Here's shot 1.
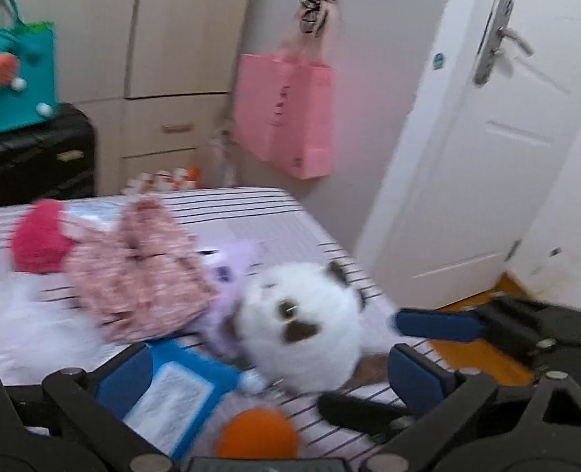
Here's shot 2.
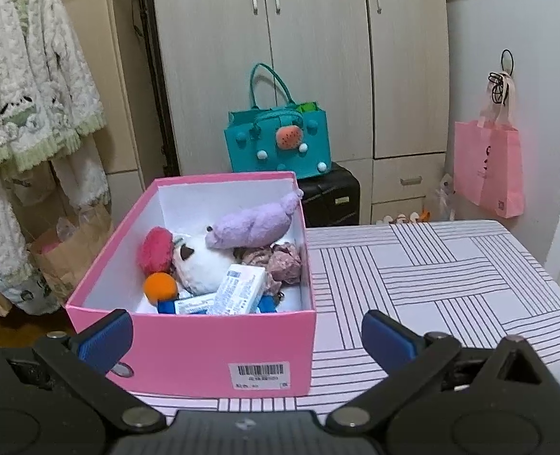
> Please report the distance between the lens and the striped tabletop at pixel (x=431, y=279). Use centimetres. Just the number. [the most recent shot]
44.5
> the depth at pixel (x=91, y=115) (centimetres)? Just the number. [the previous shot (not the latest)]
96.0
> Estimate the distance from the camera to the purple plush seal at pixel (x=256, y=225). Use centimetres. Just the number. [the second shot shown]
39.9
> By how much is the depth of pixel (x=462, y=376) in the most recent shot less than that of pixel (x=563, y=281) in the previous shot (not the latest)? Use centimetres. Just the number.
124.9
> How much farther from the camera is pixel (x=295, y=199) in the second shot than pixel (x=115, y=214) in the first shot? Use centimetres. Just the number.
13.6
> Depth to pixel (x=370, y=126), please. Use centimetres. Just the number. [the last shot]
123.4
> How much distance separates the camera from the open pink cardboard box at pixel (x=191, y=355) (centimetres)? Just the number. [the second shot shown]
26.8
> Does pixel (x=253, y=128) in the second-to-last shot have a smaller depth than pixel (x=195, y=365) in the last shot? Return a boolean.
False
